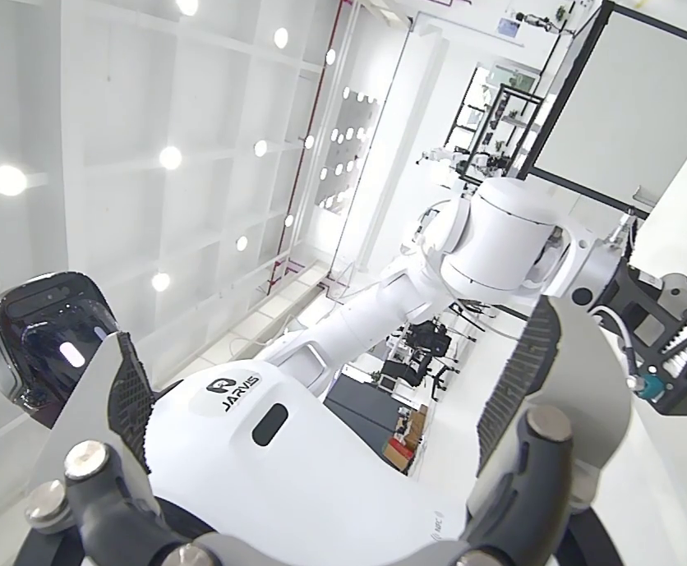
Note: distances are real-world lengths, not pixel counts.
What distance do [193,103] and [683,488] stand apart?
18.096 feet

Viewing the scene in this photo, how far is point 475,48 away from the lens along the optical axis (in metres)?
6.00

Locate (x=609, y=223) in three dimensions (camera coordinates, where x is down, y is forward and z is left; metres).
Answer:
(-0.142, 0.932, -0.623)

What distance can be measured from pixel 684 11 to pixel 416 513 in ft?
14.41

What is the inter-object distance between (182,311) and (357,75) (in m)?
4.81

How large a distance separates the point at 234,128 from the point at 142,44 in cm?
163.7

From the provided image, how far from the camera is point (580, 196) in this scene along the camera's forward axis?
0.95 m

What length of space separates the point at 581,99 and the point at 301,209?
6582 millimetres

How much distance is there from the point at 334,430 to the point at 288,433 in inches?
2.66

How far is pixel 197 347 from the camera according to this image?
6.70 meters

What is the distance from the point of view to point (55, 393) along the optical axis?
1.632ft

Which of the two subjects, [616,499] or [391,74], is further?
[391,74]

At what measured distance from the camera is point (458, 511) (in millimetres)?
460

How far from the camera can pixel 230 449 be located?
0.41 metres

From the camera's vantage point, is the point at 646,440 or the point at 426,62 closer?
the point at 646,440

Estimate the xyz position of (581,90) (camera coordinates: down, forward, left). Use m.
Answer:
(-0.431, 0.894, -0.528)

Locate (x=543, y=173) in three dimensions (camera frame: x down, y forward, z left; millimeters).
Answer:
(-265, 973, -479)

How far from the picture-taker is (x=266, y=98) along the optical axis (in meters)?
5.85

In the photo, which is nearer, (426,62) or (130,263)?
(130,263)

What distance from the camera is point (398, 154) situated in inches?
263.88

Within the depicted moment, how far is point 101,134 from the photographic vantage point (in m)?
4.03

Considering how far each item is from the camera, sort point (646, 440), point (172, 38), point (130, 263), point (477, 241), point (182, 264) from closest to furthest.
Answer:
point (477, 241), point (646, 440), point (172, 38), point (130, 263), point (182, 264)

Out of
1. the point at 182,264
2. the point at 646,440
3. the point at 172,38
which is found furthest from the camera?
the point at 182,264
